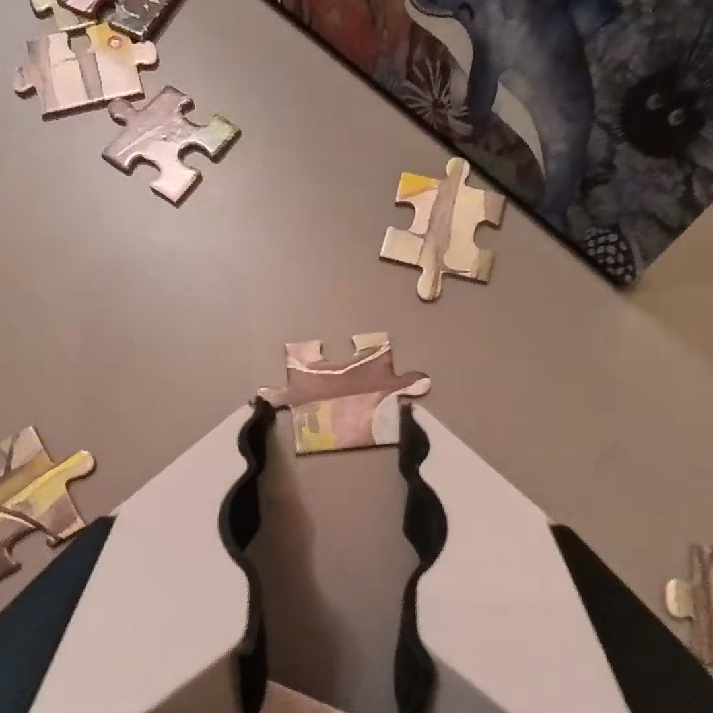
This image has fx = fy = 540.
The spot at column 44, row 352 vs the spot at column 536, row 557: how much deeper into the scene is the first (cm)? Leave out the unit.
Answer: 8
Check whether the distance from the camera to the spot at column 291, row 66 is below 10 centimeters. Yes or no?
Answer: no
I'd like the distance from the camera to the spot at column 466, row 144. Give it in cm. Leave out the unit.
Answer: 19
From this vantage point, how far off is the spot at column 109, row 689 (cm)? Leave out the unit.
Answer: 6
